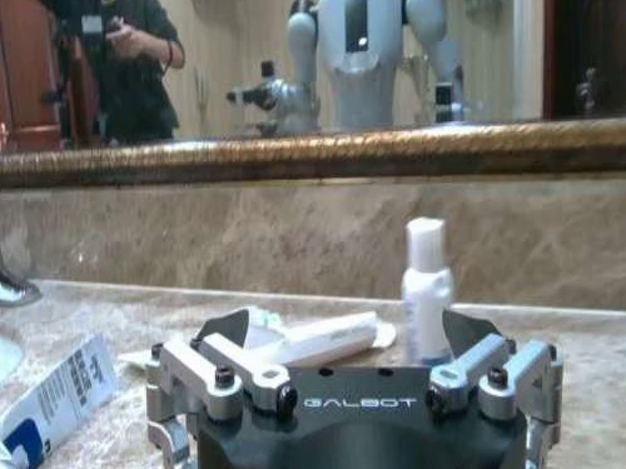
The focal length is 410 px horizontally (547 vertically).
For my lab report, what is the width of the white cap?
[A] 0.026 m [B] 0.012 m
A
From this vantage point, how far off is the small white-capped bottle?
[A] 0.314 m [B] 0.184 m
A
